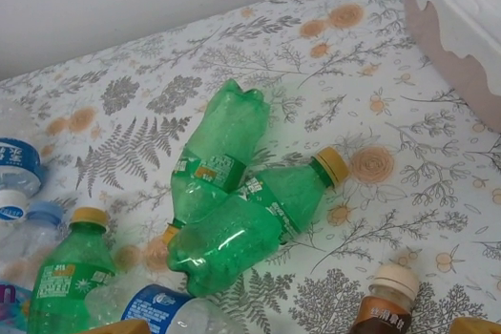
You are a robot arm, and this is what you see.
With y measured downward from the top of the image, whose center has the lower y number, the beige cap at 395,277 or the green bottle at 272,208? The green bottle.
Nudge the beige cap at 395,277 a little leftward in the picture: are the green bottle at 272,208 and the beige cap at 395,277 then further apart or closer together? Closer together.
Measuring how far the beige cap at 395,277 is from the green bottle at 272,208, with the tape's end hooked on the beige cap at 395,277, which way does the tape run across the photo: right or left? Left.
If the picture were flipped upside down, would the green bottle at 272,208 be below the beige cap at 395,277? Yes.
